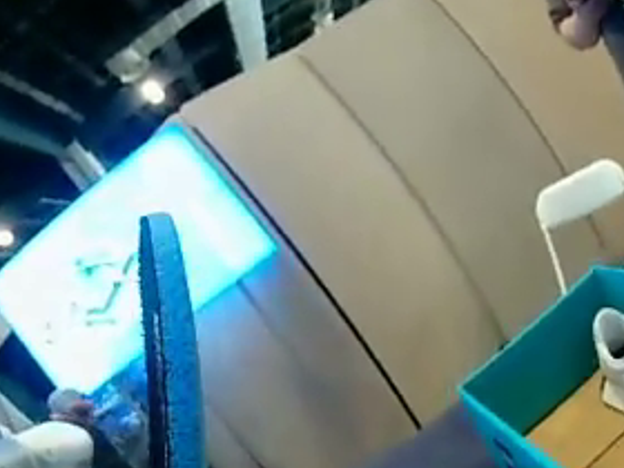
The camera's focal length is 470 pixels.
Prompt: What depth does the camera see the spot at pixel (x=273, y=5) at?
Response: approximately 5776 millimetres

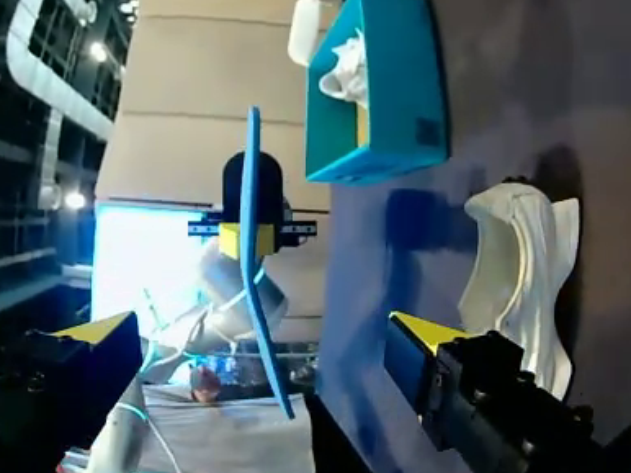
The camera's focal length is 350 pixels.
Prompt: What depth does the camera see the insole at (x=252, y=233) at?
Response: approximately 225 millimetres

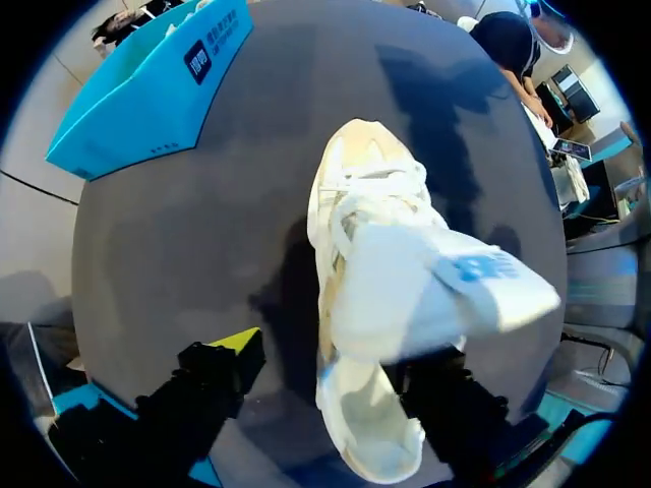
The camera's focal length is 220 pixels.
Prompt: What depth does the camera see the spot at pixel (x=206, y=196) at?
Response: approximately 208 millimetres

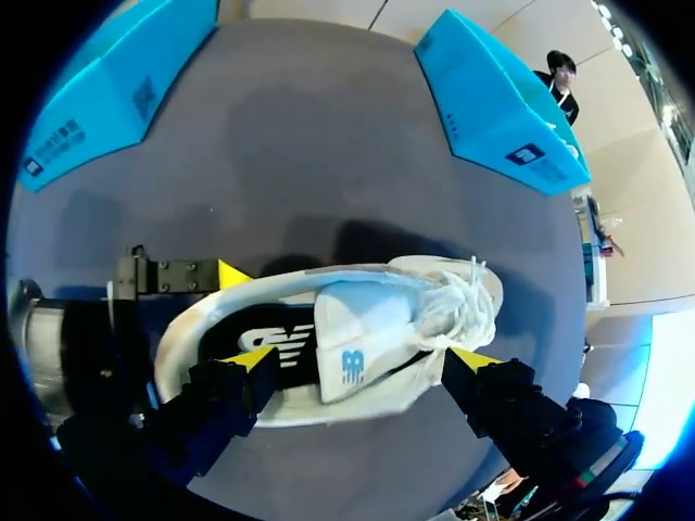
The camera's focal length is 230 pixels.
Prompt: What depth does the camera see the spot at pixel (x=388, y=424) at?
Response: approximately 206 millimetres

